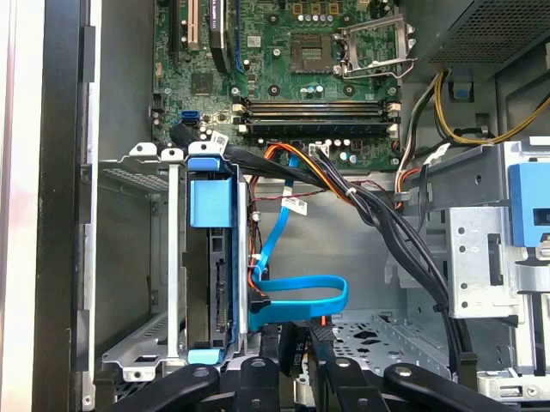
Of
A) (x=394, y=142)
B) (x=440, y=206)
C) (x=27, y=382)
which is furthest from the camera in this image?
(x=394, y=142)

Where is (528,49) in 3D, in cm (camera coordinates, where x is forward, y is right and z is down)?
(29.1, 22.0, -14.0)

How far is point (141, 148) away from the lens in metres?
0.191

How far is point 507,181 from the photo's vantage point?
0.190 m

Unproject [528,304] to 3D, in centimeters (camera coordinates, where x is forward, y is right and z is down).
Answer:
(18.6, 14.1, 5.2)

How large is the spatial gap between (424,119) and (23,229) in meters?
0.423

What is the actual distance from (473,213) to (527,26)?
180 mm

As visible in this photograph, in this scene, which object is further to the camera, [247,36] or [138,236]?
[247,36]

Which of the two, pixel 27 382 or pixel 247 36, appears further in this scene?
pixel 247 36

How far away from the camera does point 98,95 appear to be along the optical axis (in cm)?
18.3

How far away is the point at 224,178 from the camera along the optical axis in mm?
201

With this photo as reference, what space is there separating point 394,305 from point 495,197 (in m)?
0.179

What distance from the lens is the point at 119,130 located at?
0.244m

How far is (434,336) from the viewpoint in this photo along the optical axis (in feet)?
0.922

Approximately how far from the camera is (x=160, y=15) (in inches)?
13.50

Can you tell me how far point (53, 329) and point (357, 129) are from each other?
0.909 feet

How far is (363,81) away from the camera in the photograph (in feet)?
1.119

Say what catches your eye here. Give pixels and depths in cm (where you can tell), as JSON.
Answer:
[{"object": "disk", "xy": [210, 283], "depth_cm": 19.2}, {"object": "drive cage", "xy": [172, 257], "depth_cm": 19.0}, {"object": "blue data cable", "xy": [301, 308]}, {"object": "green motherboard", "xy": [284, 69], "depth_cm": 34.0}]
